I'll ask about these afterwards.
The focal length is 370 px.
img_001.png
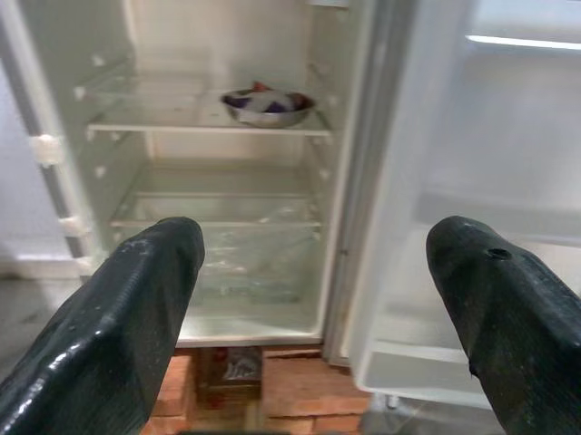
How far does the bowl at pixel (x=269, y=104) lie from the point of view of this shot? 59.3 centimetres
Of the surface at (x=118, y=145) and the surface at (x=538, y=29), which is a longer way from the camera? The surface at (x=118, y=145)
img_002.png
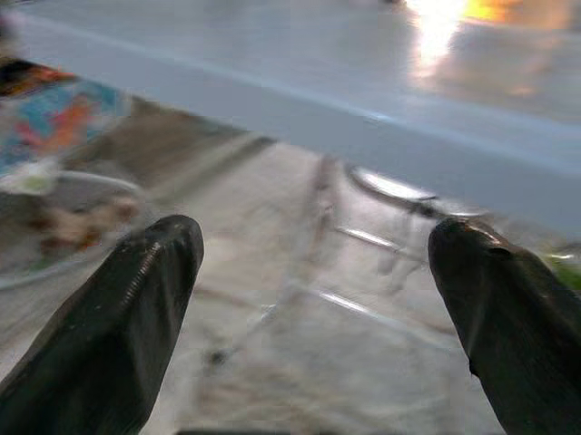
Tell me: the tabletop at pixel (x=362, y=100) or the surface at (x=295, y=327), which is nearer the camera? The tabletop at pixel (x=362, y=100)
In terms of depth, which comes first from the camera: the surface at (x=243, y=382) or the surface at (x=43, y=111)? The surface at (x=243, y=382)
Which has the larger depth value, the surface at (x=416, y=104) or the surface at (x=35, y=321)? The surface at (x=35, y=321)
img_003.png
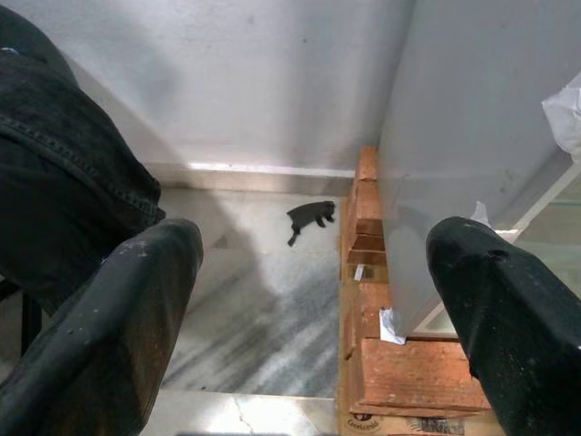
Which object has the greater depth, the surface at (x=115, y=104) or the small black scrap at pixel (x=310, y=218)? The small black scrap at pixel (x=310, y=218)
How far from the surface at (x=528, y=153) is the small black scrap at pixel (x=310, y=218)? 70.5 centimetres
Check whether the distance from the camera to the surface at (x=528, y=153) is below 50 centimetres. Yes
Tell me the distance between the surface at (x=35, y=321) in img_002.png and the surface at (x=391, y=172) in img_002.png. 96.4 centimetres
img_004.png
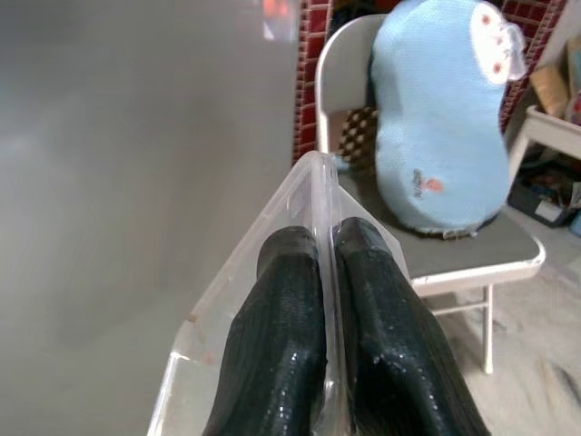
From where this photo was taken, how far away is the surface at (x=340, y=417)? 6.7 centimetres
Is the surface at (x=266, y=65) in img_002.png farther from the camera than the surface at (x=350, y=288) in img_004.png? Yes
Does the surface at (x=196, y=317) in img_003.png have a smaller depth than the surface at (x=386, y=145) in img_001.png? No
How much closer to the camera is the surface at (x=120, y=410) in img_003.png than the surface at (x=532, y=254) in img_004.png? 66.2 centimetres
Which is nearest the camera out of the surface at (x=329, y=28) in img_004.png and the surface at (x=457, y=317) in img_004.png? The surface at (x=329, y=28) in img_004.png
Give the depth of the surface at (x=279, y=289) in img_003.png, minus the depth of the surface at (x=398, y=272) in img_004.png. 77.5 centimetres
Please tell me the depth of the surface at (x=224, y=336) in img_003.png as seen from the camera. 79.4 centimetres
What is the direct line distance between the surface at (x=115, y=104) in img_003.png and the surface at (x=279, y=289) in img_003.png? 53.5 centimetres
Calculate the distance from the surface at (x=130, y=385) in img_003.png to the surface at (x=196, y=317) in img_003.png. 79.5 centimetres
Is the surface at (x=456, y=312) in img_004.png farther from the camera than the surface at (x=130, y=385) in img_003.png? Yes
